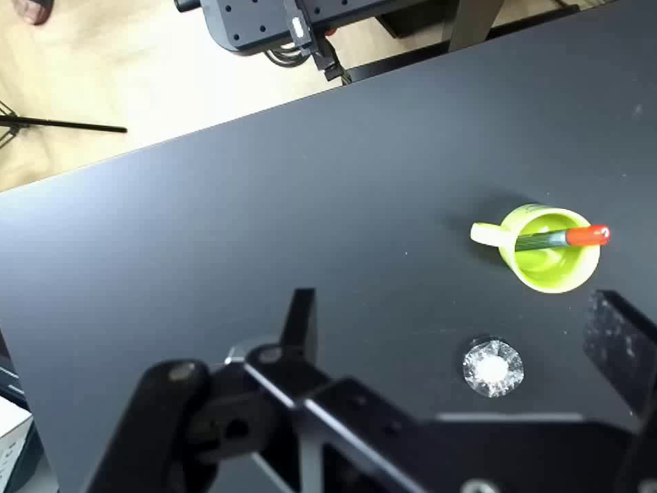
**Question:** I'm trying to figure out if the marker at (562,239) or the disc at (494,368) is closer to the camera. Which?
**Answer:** marker

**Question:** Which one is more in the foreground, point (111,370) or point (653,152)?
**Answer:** point (653,152)

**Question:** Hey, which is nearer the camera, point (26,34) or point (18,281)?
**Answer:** point (18,281)

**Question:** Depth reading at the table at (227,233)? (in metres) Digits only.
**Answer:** 0.655

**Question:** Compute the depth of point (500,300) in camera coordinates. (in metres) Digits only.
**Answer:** 0.604

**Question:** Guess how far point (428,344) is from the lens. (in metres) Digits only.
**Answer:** 0.628

